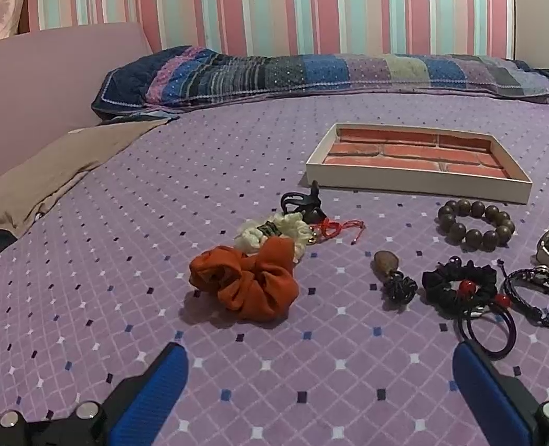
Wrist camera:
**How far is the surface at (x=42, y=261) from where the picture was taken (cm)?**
~38.6 cm

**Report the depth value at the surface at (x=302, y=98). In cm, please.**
~113.7 cm

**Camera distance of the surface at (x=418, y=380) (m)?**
~0.185 m

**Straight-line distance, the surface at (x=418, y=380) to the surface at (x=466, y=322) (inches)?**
~2.7 in

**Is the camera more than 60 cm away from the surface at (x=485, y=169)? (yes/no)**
No

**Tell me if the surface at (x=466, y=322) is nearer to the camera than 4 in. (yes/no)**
No

